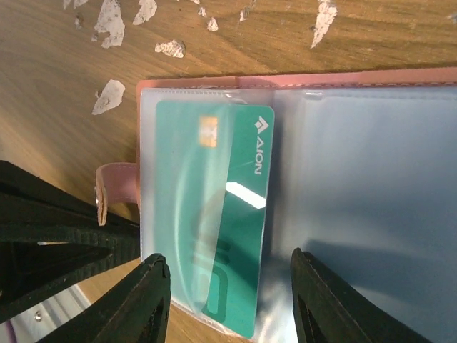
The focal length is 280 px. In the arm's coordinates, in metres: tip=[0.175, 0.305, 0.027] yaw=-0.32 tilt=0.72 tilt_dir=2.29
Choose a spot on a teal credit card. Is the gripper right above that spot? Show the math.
Teal credit card: at (213, 148)
Spot straight below the gripper: (241, 262)
Gap right in the image: about -0.010 m
Gap up in the image: about 0.041 m
Image right, in the arm's axes = (cos(yaw), sin(yaw)) = (cos(-0.32), sin(-0.32)) = (0.949, -0.315)
Image up, in the arm's axes = (-sin(yaw), cos(yaw)) = (0.315, 0.949)
Move = gap right * image right + gap up * image up = -0.010 * (0.949, -0.315) + 0.041 * (0.315, 0.949) = (0.003, 0.042) m
Target = tip + move = (0.175, 0.305) + (0.003, 0.042) = (0.178, 0.347) m
Distance to move = sqrt(0.003^2 + 0.042^2) = 0.042 m
Lined up (within 0.02 m)? 0.042 >= 0.02, so no
